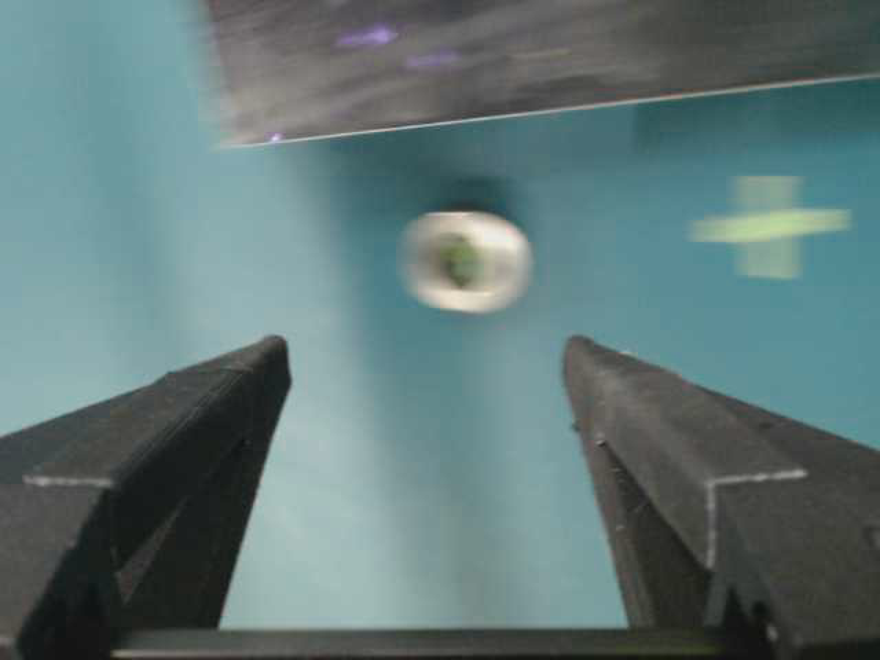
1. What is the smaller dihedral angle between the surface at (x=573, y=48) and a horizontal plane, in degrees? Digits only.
3
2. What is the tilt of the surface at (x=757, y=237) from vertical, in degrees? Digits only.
90
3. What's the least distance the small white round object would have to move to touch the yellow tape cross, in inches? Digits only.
1.5
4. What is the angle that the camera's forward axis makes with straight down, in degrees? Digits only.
22
